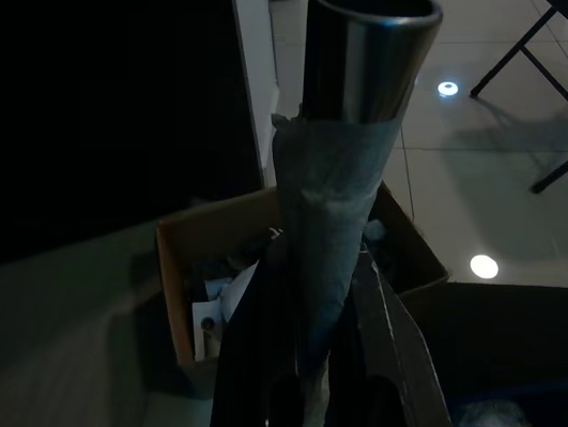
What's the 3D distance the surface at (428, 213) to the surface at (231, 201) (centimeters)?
About 46.3 centimetres
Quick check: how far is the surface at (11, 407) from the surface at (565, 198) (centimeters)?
About 123.0 centimetres
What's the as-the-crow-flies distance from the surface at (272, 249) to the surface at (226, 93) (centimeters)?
About 77.2 centimetres
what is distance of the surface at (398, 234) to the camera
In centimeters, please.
About 79.3 centimetres
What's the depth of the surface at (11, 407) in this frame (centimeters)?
About 80.9 centimetres
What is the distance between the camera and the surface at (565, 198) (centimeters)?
About 97.8 centimetres
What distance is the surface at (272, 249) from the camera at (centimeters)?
About 8.3 centimetres
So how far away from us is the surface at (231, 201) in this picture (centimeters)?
About 80.0 centimetres
